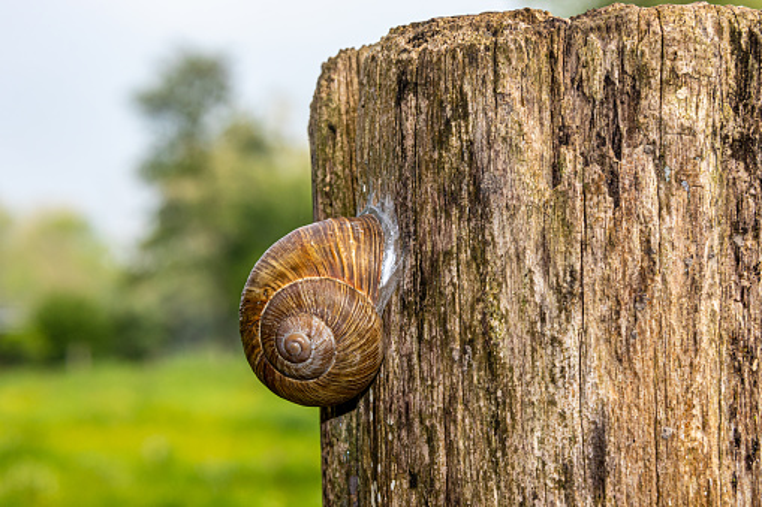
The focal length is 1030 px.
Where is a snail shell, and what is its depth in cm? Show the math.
Pixel: (316, 311)
Edges: (297, 403), (337, 219)
Size in the image = sqrt((337 - 297)**2 + (403 - 219)**2) = 188 px
Real size ~ 4.0 cm
Distance = focal length * real size / size in the image = 1030 * 4.0 / 188 = 21.9 cm
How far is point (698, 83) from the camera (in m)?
0.214
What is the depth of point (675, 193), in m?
0.214
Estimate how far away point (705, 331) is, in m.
0.213
